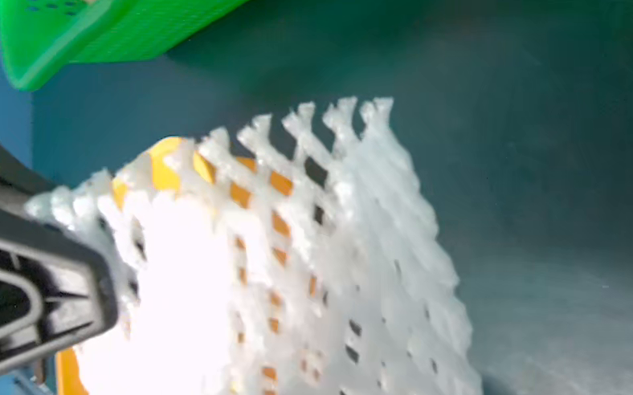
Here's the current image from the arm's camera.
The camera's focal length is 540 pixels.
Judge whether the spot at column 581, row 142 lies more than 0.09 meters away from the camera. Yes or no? yes
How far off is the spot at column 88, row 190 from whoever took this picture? 0.120 meters
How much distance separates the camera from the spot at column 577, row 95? 0.187 meters
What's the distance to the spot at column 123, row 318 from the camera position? 0.123 meters
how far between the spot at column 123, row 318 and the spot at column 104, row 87 0.466 meters
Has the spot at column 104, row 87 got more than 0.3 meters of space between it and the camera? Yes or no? yes
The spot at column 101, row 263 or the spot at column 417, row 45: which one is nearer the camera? the spot at column 101, row 263
